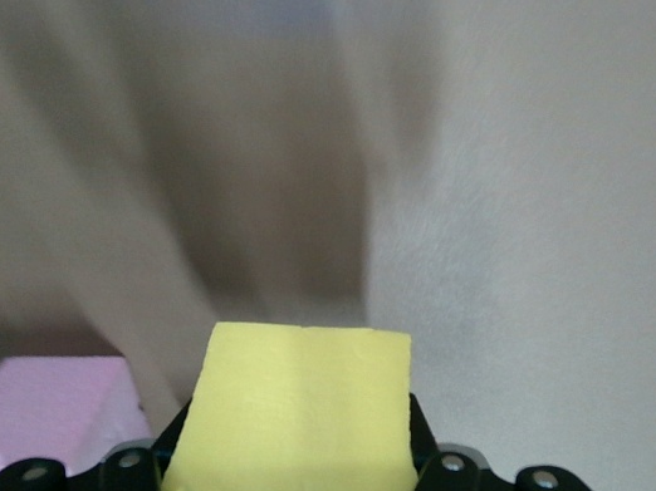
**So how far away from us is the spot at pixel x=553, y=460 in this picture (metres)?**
Looks like 0.259 m.

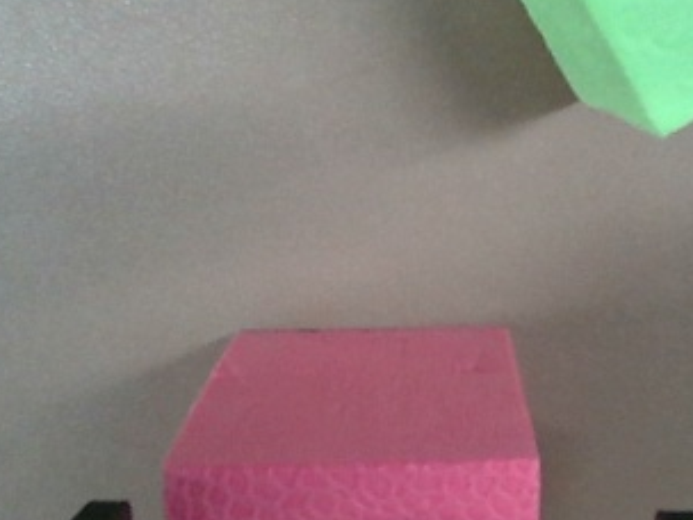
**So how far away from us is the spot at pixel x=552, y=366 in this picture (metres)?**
Looks like 0.196 m.

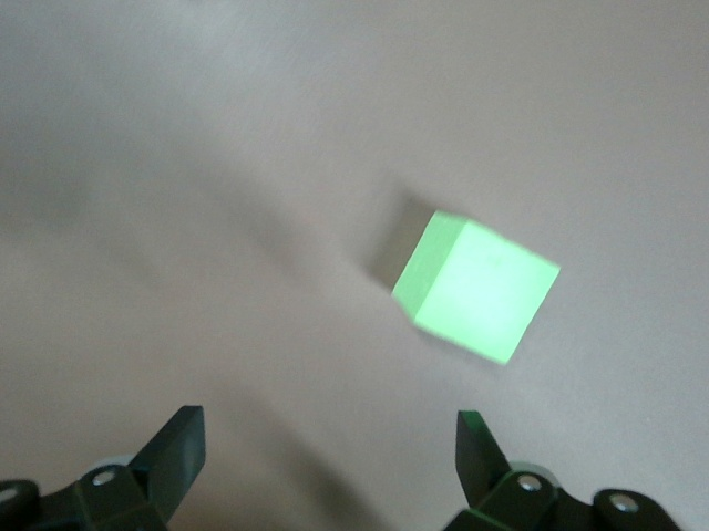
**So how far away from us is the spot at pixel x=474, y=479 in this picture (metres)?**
Looks like 0.126 m.

